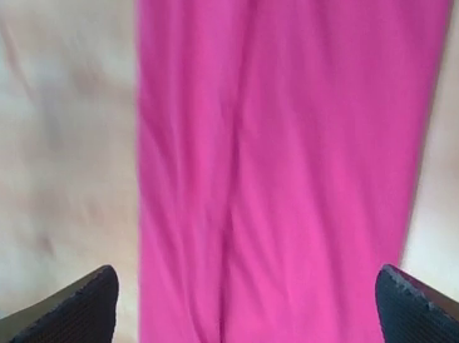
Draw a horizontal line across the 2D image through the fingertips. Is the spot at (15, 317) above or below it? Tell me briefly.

The spot at (15, 317) appears below the fingertips in the 2D image.

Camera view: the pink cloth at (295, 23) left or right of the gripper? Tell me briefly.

To center on the pink cloth at (295, 23), the arm must translate right.

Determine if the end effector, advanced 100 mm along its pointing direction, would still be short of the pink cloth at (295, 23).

yes

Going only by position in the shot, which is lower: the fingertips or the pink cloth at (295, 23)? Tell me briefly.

The fingertips are lower in the shot.

